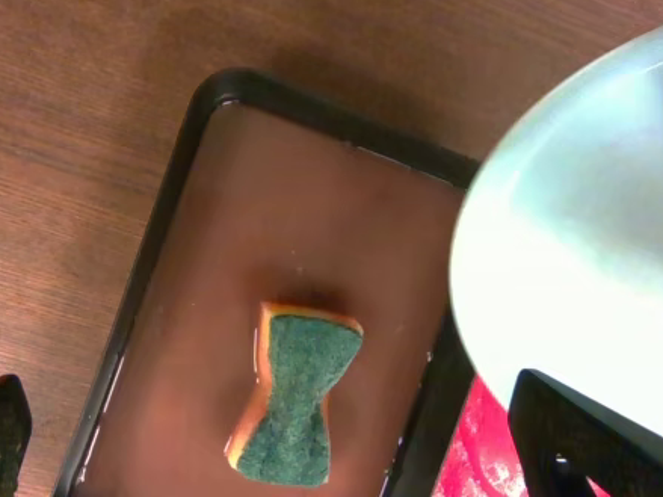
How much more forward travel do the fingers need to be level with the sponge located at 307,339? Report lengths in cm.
13.5
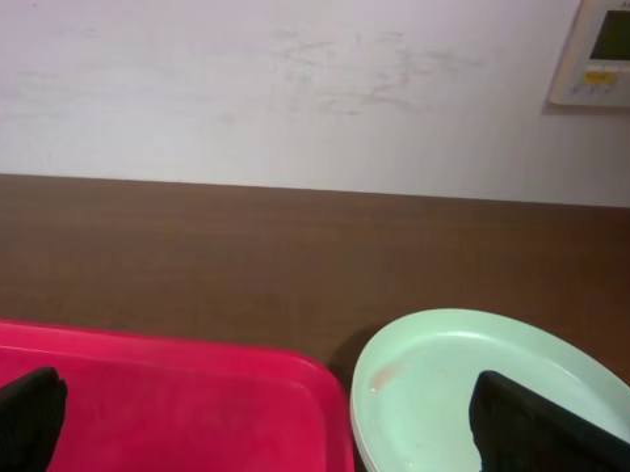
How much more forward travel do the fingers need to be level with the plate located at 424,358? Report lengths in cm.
17.4
